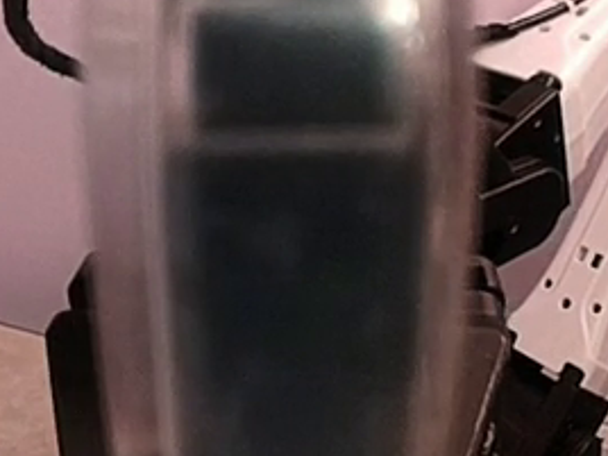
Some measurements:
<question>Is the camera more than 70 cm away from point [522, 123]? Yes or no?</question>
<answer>no</answer>
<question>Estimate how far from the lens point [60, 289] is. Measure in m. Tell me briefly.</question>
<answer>Point [60, 289] is at a depth of 0.755 m.</answer>
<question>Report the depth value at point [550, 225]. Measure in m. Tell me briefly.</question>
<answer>The z-distance from the camera to point [550, 225] is 0.288 m.</answer>
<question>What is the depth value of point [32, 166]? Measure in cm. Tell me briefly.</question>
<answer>Point [32, 166] lies at roughly 71.7 cm from the camera.</answer>
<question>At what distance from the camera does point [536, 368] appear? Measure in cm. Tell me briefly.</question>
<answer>The range from the camera to point [536, 368] is 43.2 cm.</answer>
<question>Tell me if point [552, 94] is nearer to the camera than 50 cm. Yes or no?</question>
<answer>yes</answer>
